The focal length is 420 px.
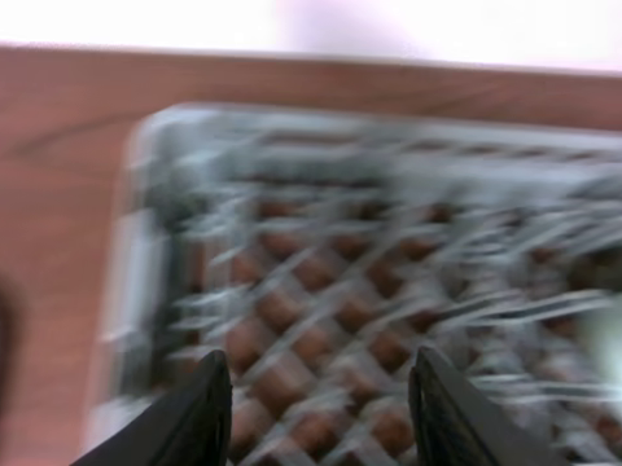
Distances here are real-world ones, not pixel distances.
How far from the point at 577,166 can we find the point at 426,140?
135 mm

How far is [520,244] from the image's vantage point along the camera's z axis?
1.140 feet

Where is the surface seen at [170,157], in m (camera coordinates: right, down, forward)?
(-0.092, -0.050, 0.276)

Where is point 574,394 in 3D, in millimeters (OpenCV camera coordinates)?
(199, 122, 313)

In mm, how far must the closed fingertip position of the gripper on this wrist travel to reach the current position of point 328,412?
215

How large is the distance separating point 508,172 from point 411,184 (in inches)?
2.87

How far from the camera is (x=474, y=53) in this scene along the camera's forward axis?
1.344ft

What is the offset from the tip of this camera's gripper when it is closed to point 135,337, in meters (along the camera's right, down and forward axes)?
(-0.095, 0.022, 0.131)

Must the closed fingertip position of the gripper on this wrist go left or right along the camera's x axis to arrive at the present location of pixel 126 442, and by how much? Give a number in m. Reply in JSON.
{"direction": "left", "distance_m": 0.026}

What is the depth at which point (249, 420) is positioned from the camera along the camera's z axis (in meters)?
0.28

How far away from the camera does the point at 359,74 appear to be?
0.41m

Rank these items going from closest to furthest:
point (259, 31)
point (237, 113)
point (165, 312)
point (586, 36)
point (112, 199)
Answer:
point (237, 113), point (165, 312), point (112, 199), point (259, 31), point (586, 36)

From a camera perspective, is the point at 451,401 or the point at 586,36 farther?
the point at 586,36

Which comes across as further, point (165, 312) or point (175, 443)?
point (165, 312)

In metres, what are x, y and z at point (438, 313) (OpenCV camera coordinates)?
(0.099, 0.062, 0.323)

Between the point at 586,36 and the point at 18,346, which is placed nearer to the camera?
the point at 18,346

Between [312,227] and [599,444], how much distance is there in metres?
0.26

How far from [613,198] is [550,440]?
204 mm

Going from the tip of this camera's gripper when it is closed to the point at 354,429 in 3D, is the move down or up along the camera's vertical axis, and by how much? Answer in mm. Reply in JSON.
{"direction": "down", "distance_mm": 101}

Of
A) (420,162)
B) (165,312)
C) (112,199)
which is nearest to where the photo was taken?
(165,312)

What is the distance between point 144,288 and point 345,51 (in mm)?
285

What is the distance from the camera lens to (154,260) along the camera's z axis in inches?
10.24

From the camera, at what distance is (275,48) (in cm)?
38.7

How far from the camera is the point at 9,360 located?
28.7 cm

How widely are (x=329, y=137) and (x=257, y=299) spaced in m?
0.13

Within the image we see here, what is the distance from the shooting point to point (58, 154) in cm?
34.1

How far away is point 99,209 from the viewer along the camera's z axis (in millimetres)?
330
